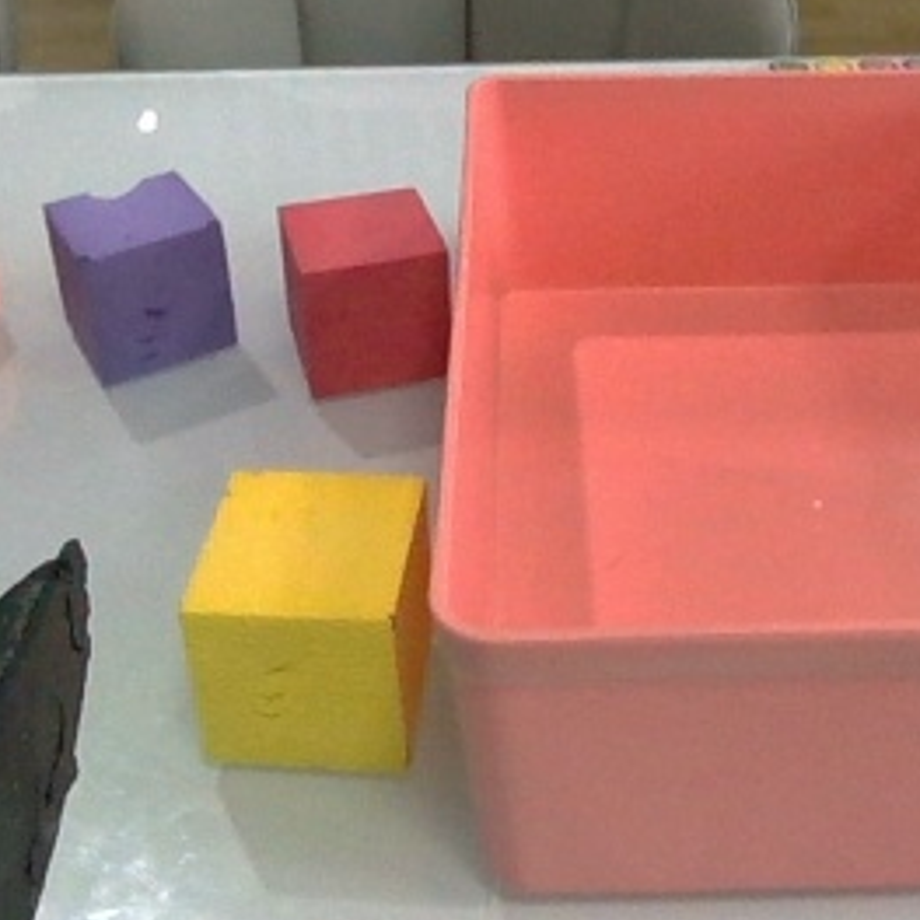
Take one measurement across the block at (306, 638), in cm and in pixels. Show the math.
Physical size ≈ 8.4 cm
Edge pixels: (306, 473), (306, 767)
Apparent size = 767 - 473 = 294 px
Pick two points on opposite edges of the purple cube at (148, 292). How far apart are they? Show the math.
Physical size ≈ 7.3 cm
Edge pixels: (123, 195), (167, 364)
Apparent size = sqrt((167 - 123)^2 + (364 - 195)^2) = 175 px
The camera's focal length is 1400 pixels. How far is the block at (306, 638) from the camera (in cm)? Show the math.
Depth = focal length * physical size / apparent size = 1400 * 8.4 / 294 = 40.0 cm
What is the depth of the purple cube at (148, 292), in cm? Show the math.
Depth = focal length * physical size / apparent size = 1400 * 7.3 / 175 = 58.4 cm
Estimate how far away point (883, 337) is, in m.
0.60
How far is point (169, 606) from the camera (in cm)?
46.7
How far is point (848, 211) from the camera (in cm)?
61.4
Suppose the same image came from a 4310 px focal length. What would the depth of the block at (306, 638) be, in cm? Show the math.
Depth = focal length * physical size / apparent size = 4310 * 8.4 / 294 = 123.1 cm
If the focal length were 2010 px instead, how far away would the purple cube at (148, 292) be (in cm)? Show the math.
Depth = focal length * physical size / apparent size = 2010 * 7.3 / 175 = 83.8 cm
